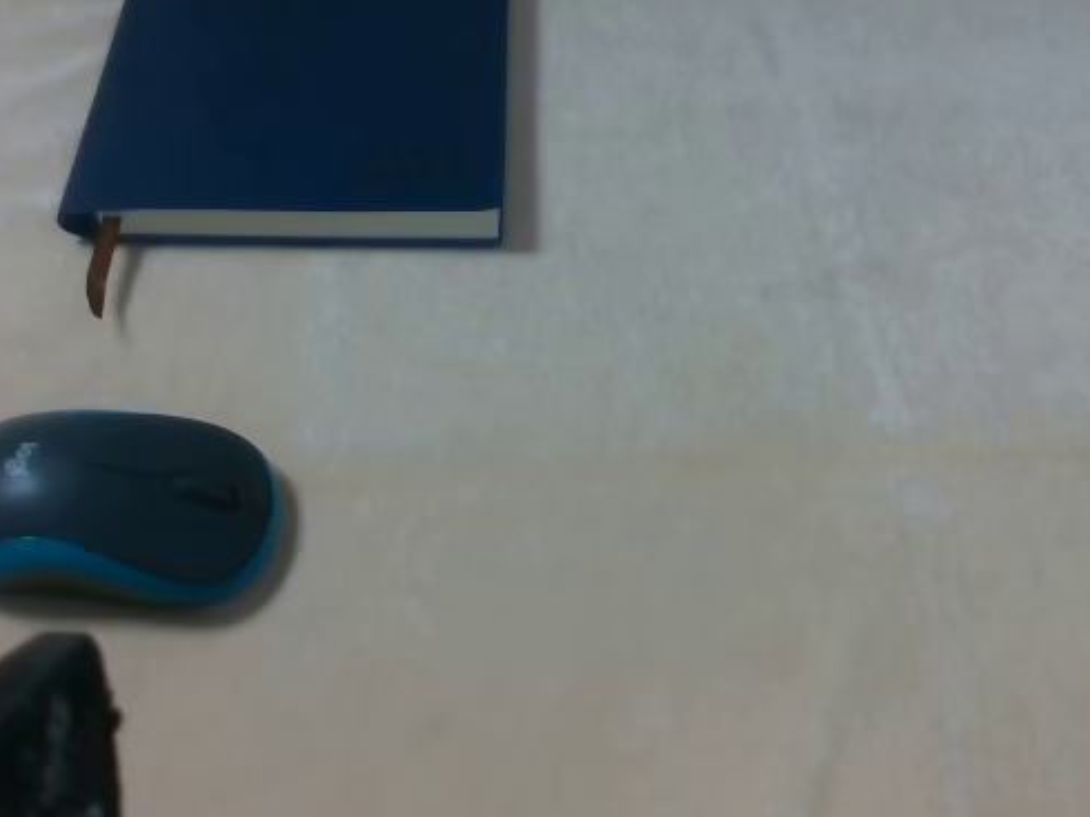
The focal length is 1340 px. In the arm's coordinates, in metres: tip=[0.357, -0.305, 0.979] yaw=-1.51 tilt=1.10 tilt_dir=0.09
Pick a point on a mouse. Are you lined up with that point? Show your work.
Mouse: at (125, 506)
Spot straight below the gripper: below the image
Offset right in the image ≈ -0.141 m
Offset up in the image ≈ 0.166 m
Image right, in the arm's axes = (cos(yaw), sin(yaw)) = (cos(-1.51), sin(-1.51)) = (0.061, -0.998)
Image up, in the arm's axes = (-sin(yaw), cos(yaw)) = (0.998, 0.061)
Move = offset right × image right + offset up × image up = -0.141 × (0.061, -0.998) + 0.166 × (0.998, 0.061) = (0.157, 0.151) m
Target = tip + move = (0.357, -0.305) + (0.157, 0.151) = (0.514, -0.154) m
Distance to move = √(0.157² + 0.151²) = 0.218 m
Lined up (within 0.02 m)? 0.218 ≥ 0.02, so no
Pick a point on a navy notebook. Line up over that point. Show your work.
Navy notebook: at (303, 83)
Spot straight below the gripper: below the image
Offset right in the image ≈ -0.119 m
Offset up in the image ≈ 0.371 m
Image right, in the arm's axes = (cos(yaw), sin(yaw)) = (cos(-1.51), sin(-1.51)) = (0.061, -0.998)
Image up, in the arm's axes = (-sin(yaw), cos(yaw)) = (0.998, 0.061)
Move = offset right × image right + offset up × image up = -0.119 × (0.061, -0.998) + 0.371 × (0.998, 0.061) = (0.363, 0.141) m
Target = tip + move = (0.357, -0.305) + (0.363, 0.141) = (0.720, -0.164) m
Distance to move = √(0.363² + 0.141²) = 0.389 m
Lined up before moving (within 0.02 m)? 0.389 ≥ 0.02, so no
